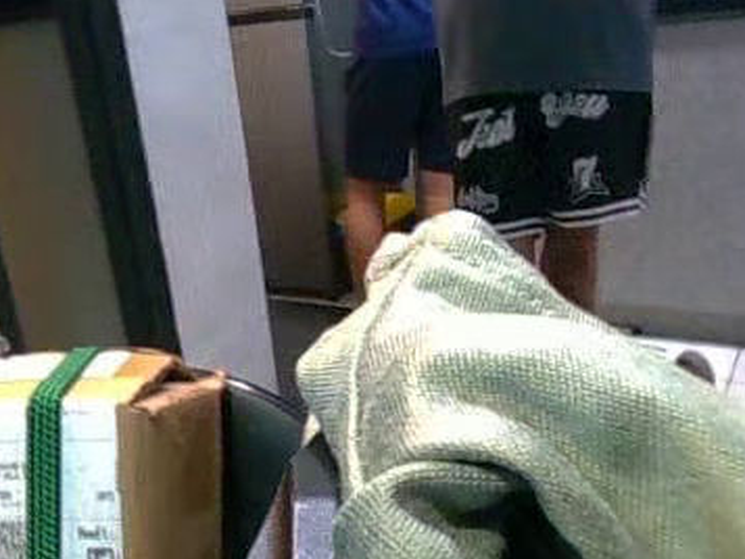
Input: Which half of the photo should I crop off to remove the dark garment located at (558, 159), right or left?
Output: right
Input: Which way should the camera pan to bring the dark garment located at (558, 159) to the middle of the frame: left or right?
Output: right
